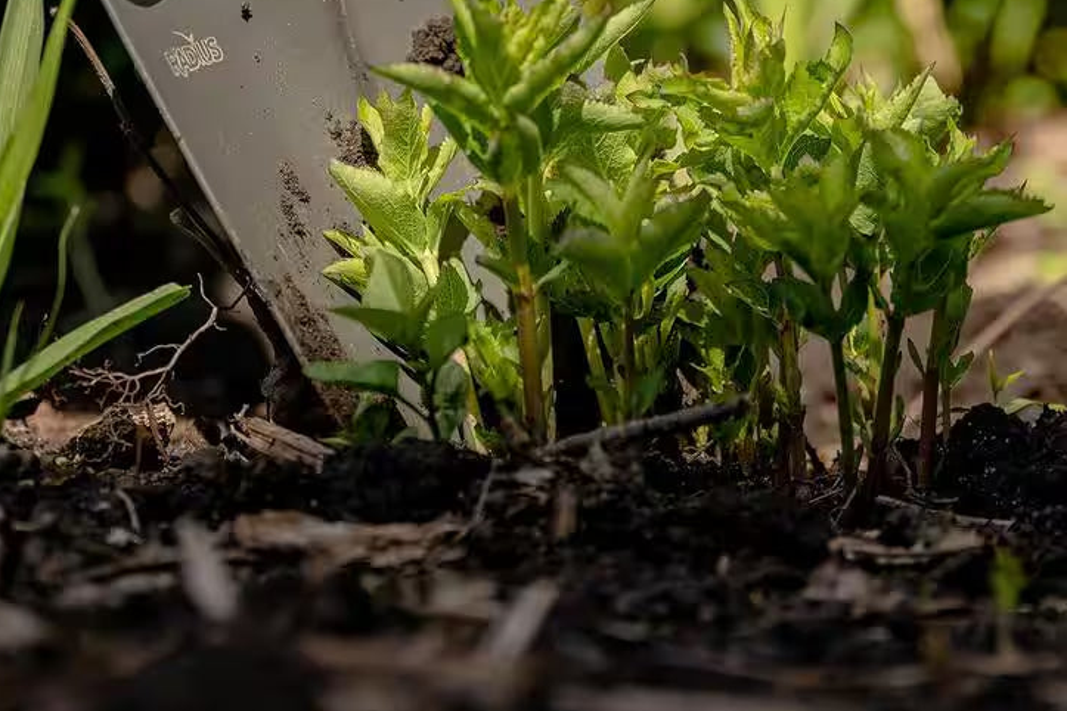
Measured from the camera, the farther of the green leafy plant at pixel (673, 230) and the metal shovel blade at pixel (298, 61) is the metal shovel blade.
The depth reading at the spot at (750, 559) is 51 centimeters.
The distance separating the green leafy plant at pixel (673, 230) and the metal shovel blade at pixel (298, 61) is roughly 16 centimeters.
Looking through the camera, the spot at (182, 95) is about 66 centimeters away.
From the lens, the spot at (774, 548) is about 51 centimeters away.
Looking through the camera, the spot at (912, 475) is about 60 centimeters away.
